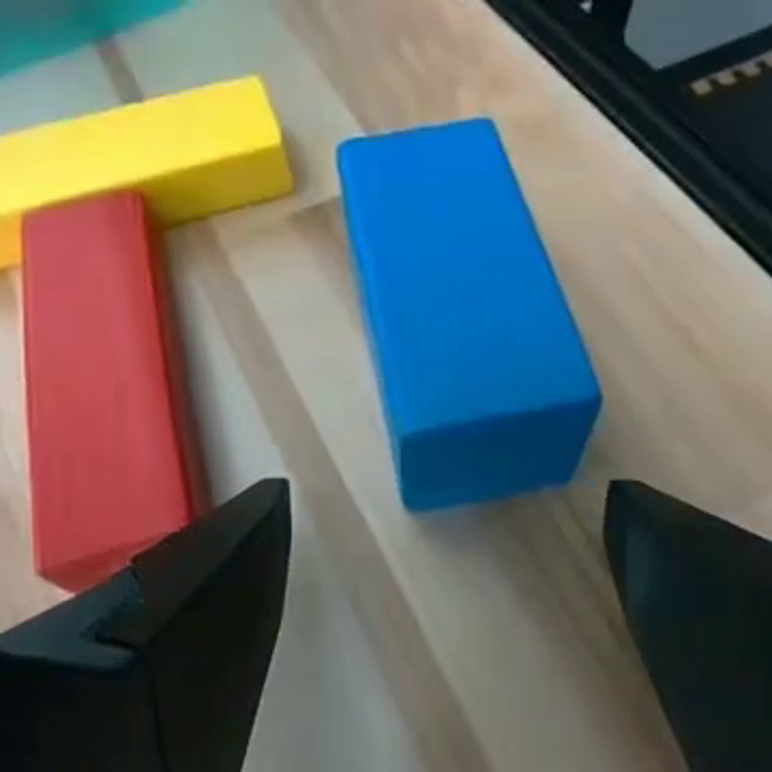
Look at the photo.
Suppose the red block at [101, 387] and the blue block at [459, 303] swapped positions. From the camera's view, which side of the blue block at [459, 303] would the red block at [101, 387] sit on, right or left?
Right.
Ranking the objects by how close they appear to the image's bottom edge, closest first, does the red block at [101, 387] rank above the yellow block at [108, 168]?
Yes.
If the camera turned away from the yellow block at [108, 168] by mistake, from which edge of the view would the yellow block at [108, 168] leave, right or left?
Left.
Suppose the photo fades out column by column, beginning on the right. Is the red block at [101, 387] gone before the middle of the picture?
No.
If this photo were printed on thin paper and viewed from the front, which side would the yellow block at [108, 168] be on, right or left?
Left.
